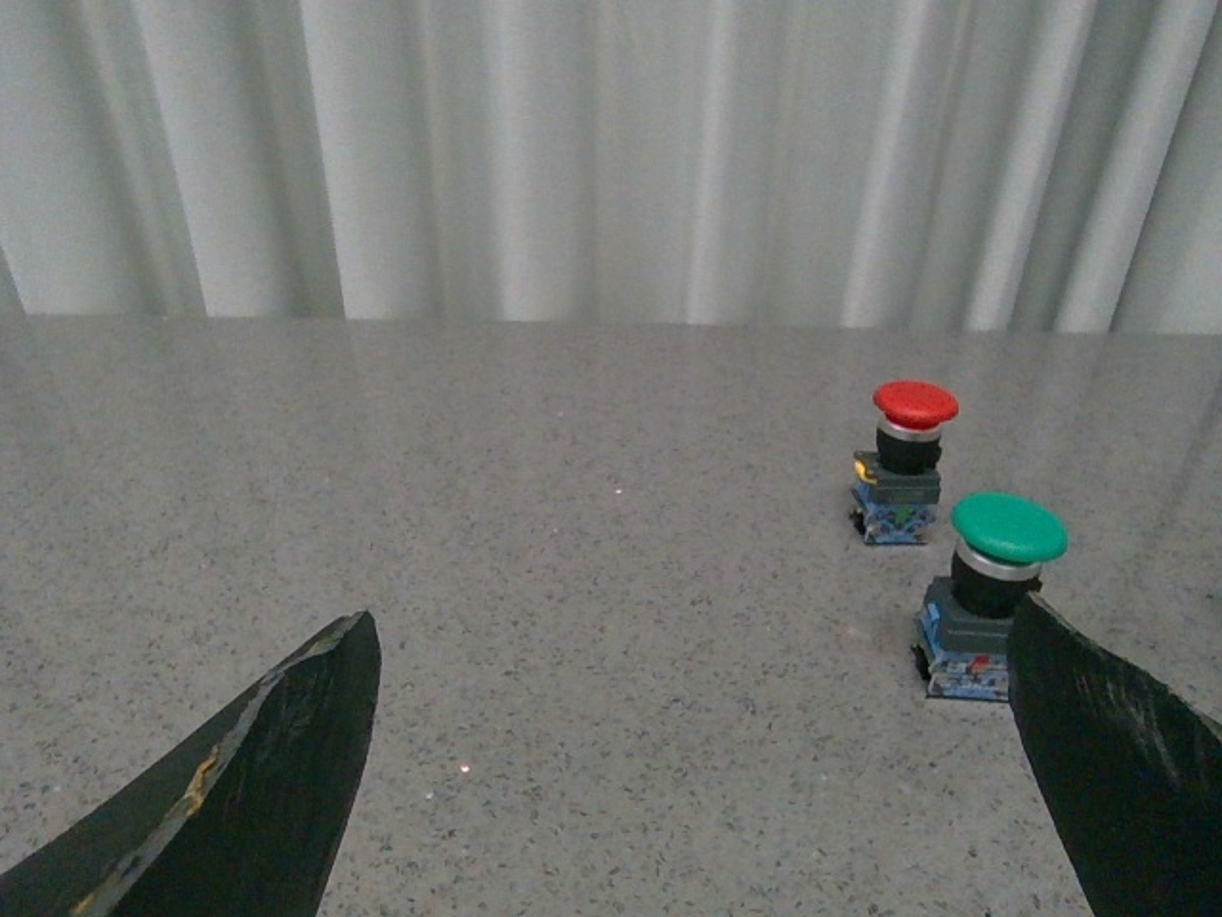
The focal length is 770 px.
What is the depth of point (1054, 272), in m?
0.668
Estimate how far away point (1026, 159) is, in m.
0.607
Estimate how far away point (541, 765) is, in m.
0.266
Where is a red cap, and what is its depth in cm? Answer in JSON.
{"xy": [913, 405], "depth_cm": 35.3}
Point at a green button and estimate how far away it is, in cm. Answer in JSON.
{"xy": [1007, 526], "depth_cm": 26.7}
